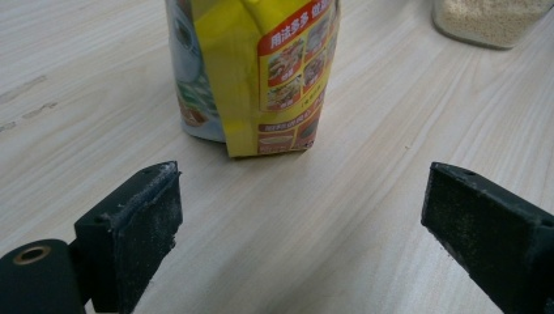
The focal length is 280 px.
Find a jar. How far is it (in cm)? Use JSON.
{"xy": [490, 20], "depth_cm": 21.3}
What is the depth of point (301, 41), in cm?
8.8
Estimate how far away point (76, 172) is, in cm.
14.9
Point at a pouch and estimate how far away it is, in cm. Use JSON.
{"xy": [261, 72], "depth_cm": 9.1}
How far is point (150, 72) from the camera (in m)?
0.192
